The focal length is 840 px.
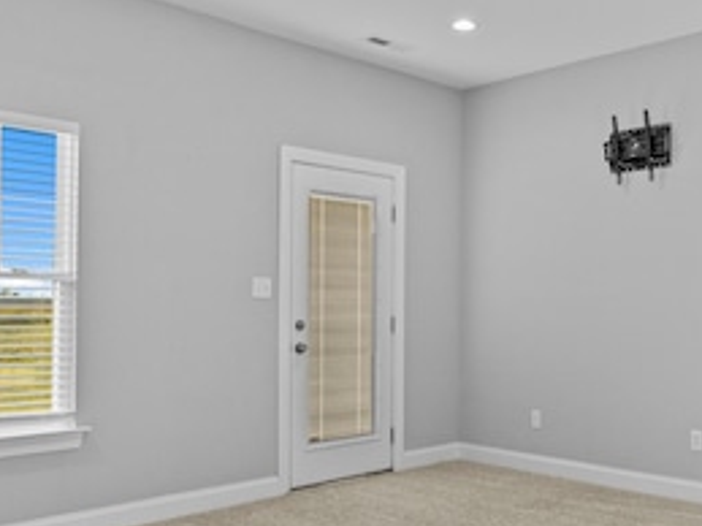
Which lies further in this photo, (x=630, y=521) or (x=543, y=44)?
(x=543, y=44)

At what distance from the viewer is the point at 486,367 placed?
5.92m

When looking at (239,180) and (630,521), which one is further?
(239,180)

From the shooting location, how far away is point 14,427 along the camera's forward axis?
4.23m

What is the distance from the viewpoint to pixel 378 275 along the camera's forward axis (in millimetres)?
5689

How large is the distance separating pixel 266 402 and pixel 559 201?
7.46 feet

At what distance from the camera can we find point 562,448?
17.6 ft

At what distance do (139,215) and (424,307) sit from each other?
211cm

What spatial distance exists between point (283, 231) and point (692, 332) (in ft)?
8.21

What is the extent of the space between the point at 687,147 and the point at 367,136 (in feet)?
6.81

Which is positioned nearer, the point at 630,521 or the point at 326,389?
the point at 630,521

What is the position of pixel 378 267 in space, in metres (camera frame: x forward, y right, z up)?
(5.68, 0.21, -0.03)

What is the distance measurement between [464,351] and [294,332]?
4.90 ft

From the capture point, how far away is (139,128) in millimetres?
4664

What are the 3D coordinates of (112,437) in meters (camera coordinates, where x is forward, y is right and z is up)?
(4.50, -1.16, -0.89)

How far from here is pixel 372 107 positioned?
18.6 ft

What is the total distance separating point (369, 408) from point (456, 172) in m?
1.84

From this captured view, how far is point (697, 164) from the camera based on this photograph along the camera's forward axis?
4.65 meters

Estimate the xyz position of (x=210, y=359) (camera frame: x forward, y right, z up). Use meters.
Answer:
(4.86, -0.74, -0.54)

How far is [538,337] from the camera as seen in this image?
5560 millimetres

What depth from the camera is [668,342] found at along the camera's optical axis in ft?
15.6
